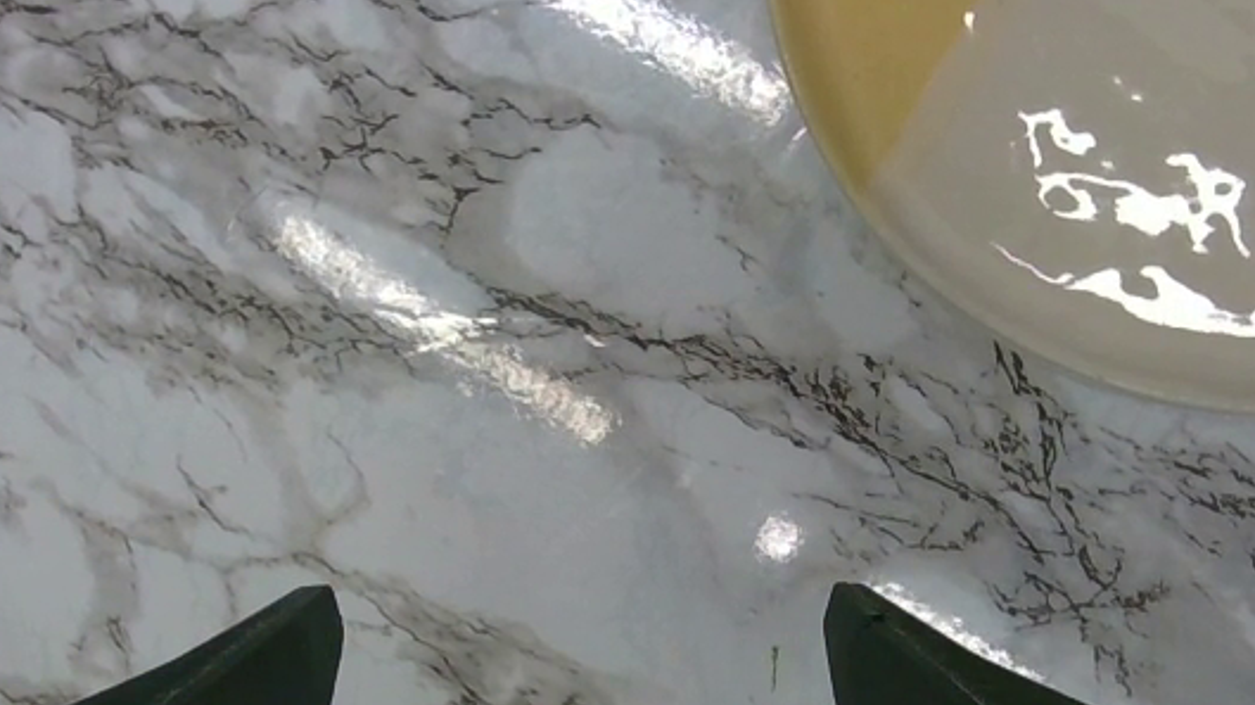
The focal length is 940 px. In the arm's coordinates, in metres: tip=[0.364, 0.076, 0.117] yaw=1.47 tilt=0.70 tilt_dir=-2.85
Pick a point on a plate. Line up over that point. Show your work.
Plate: pixel (1092, 112)
Going straight down, the gripper lands at: (715, 472)
Offset right in the image ≈ 0.082 m
Offset up in the image ≈ 0.084 m
Image right, in the arm's axes = (cos(yaw), sin(yaw)) = (cos(1.47), sin(1.47)) = (0.101, 0.995)
Image up, in the arm's axes = (-sin(yaw), cos(yaw)) = (-0.995, 0.101)
Move = offset right × image right + offset up × image up = 0.082 × (0.101, 0.995) + 0.084 × (-0.995, 0.101) = (-0.075, 0.090) m
Target = tip + move = (0.364, 0.076) + (-0.075, 0.090) = (0.289, 0.166) m
Length of the move = √((-0.075)² + 0.090²) = 0.117 m
Lined up already (within 0.02 m)? 0.117 ≥ 0.02, so no
